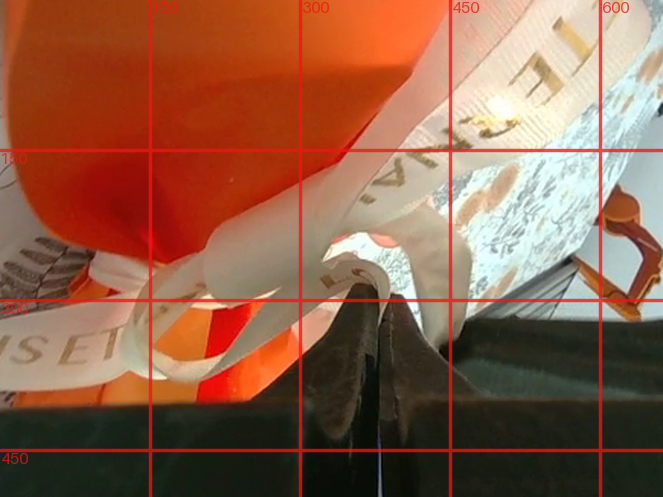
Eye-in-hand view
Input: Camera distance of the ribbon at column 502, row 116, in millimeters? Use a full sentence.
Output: Seen from the camera, the ribbon at column 502, row 116 lies at a depth of 100 mm.
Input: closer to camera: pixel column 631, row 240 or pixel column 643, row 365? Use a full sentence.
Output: Pixel column 631, row 240 and pixel column 643, row 365 differ in depth, and the closer of them is pixel column 643, row 365.
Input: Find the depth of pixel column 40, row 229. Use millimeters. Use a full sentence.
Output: In this image, the depth of pixel column 40, row 229 is roughly 168 mm.
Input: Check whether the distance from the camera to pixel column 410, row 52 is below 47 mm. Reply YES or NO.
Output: NO
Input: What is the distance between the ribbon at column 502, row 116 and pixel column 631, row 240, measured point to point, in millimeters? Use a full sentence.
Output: The direct distance between the ribbon at column 502, row 116 and pixel column 631, row 240 works out to 785 mm.
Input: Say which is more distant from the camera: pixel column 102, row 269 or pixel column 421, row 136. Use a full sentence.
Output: Out of pixel column 102, row 269 and pixel column 421, row 136, the one further from the camera is pixel column 102, row 269.
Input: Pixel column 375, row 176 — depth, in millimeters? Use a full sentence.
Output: Judging by eye, pixel column 375, row 176 is 114 mm from the camera.
